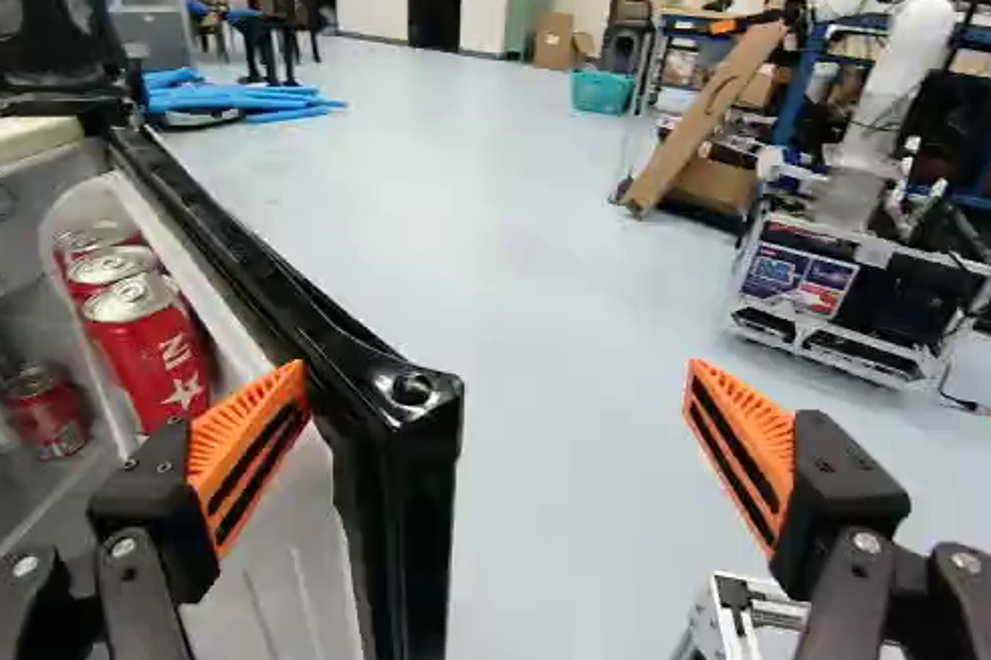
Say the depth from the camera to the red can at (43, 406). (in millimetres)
527 millimetres

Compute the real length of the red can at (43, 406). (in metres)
0.114 metres

